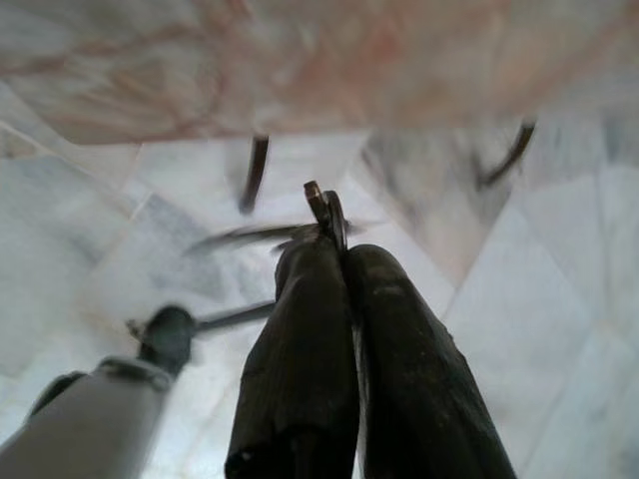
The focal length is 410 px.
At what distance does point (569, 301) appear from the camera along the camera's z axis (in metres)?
0.868

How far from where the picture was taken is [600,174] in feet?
2.963

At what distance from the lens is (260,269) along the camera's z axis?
27.02 inches

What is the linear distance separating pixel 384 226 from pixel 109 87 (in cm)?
54.7

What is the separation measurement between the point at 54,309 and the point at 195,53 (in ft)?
1.709

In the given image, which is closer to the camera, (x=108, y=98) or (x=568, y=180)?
(x=108, y=98)

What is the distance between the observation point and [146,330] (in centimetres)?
51.9

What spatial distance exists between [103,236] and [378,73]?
0.499 metres

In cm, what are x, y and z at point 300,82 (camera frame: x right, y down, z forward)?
(-1.4, -12.4, 33.3)

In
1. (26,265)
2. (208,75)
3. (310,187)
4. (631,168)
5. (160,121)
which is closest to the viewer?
(310,187)

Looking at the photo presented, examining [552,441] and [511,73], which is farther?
[552,441]

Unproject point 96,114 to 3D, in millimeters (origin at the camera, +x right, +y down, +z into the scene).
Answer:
(-183, -98, 332)

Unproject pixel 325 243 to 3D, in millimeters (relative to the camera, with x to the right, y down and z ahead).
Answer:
(2, 2, 86)

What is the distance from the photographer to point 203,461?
65.3 cm

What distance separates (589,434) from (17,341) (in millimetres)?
1113

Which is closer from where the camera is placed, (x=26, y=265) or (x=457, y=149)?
(x=26, y=265)

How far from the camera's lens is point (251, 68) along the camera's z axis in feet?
0.969

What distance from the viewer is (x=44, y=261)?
0.603 meters

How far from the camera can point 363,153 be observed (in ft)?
2.448

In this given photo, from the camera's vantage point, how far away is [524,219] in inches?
33.30

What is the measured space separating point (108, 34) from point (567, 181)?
0.934 m

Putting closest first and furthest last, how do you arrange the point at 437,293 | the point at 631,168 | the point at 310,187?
the point at 310,187, the point at 437,293, the point at 631,168

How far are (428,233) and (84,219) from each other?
23.57 inches
